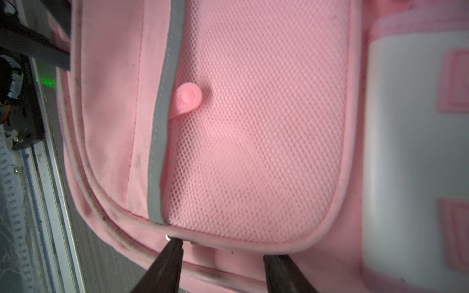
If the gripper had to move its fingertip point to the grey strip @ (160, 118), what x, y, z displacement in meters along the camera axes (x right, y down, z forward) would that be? -0.032, -0.064, -0.011
